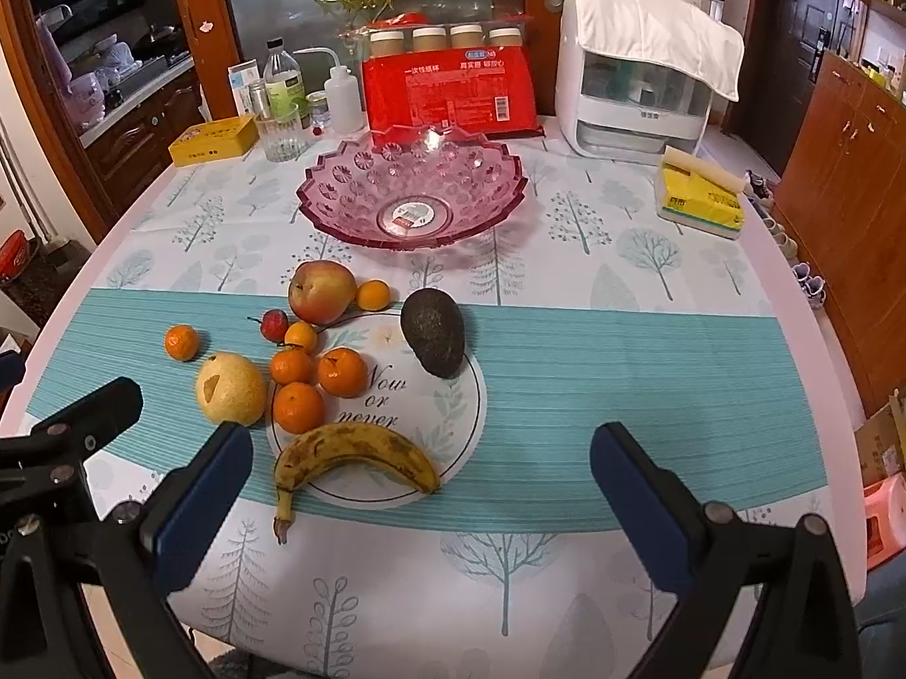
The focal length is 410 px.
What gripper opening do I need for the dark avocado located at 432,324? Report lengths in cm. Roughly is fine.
5

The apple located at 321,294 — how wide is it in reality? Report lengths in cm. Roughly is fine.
6

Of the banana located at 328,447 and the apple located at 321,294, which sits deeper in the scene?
apple

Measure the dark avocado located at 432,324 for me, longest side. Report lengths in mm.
83

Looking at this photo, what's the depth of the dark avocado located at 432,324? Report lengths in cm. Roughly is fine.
35

